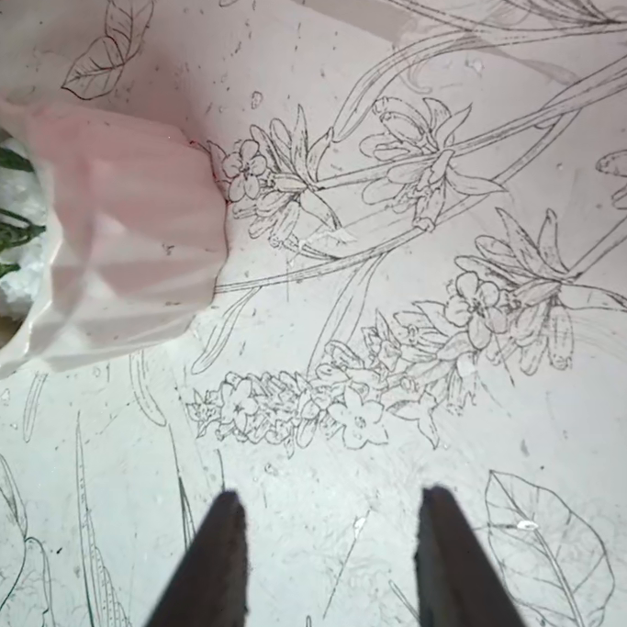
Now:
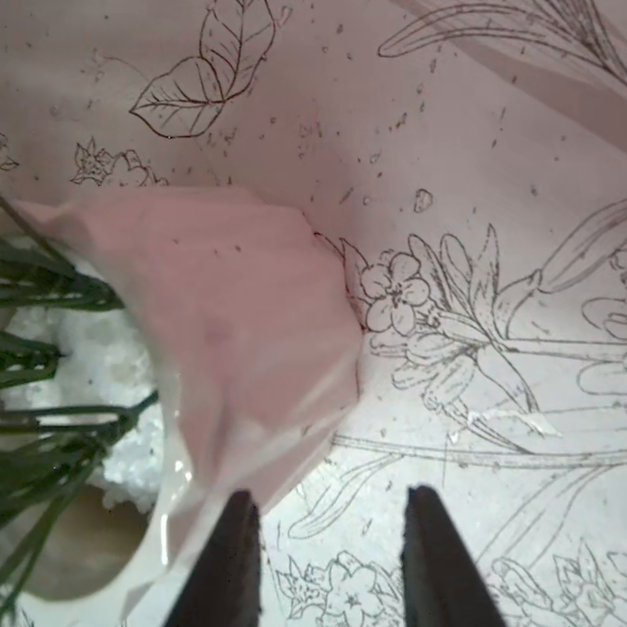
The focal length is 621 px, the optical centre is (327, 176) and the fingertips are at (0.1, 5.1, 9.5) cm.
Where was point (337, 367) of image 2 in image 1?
[200, 218]
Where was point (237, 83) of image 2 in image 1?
[131, 48]
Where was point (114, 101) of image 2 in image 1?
[49, 82]
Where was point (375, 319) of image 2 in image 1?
[234, 192]
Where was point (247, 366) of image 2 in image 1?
[111, 189]
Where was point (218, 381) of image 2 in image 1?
[86, 191]
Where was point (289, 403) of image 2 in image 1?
[151, 221]
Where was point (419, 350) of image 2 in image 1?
[263, 206]
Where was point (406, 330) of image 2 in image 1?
[254, 195]
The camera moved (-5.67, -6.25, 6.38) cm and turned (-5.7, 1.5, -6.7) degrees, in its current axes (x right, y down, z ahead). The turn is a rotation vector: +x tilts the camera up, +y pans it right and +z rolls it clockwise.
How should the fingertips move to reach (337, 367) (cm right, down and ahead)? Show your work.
Same point in image 1: (200, 218)
Lens distortion: small
With the camera's turn undone = (200, 218) rotated by (5.7, -1.5, 6.7) degrees = (183, 140)
Shift in y = 140 - 367 = -227 px
Pixels from centre = 140 - 176 = -36 px
Depth = (focal length * move down - pixels from centre * move ahead) / shift = (621 * (-6.25) - (-36) * 6.38) / (-227) = (-3881.25 - (-229.68)) / (-227) = -3651.57 / (-227) = 16.1 cm
Right of the camera ≈ 0.3 cm
Down from the camera ≈ 4.6 cm
From the fingertips = (right, down, depth) - fingertips = (0.3, 4.6, 16.1) - (0.1, 5.1, 9.5) = (0.2, -0.5, 6.6) cm
Between the fingers? no
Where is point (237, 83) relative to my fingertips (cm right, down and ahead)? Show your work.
Same point in image 1: (131, 48)
Lens distortion: small
With the camera's turn undone = (131, 48) rotated by (5.7, -1.5, 6.7) degrees = (128, -43)
Shift in y = -43 - 83 = -126 px
Pixels from centre = -43 - 176 = -219 px
Depth = (focal length * move down - pixels from centre * move ahead) / shift = (621 * (-6.25) - (-219) * 6.38) / (-126) = (-3881.25 - (-1397.22)) / (-126) = -2484.03 / (-126) = 19.7 cm
Right of the camera ≈ -2.9 cm
Down from the camera ≈ -2.7 cm
From the fingertips = (right, down, depth) - fingertips = (-2.9, -2.7, 19.7) - (0.1, 5.1, 9.5) = (-3.0, -7.8, 10.2) cm
Between the fingers? no
